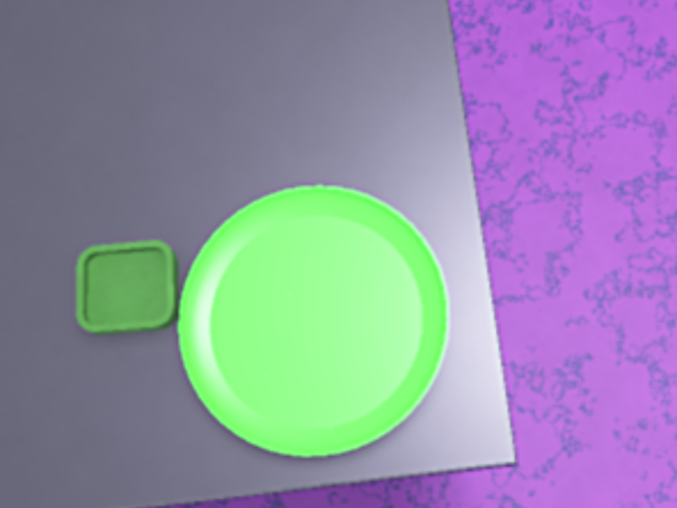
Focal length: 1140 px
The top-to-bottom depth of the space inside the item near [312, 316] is 1.5 cm.
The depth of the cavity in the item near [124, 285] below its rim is 1.3 cm.
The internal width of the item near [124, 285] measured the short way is 8.0 cm.
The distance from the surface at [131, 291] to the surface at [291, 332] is 18.0 cm.
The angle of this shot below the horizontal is 73°.
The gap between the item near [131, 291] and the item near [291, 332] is 0.9 cm.
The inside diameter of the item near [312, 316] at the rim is 27.4 cm.
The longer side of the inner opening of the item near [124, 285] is 9.2 cm.
